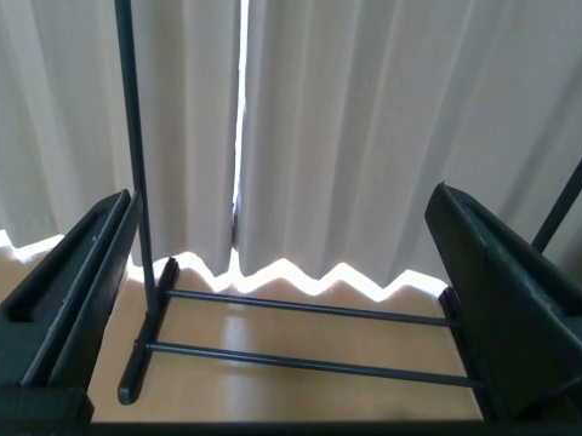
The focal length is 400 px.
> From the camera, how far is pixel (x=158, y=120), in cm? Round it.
I'd say 82 cm.
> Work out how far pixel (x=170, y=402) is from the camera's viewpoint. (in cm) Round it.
About 76 cm.
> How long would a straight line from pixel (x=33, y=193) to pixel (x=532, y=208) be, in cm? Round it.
120 cm
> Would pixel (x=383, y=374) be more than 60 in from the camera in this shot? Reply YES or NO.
NO
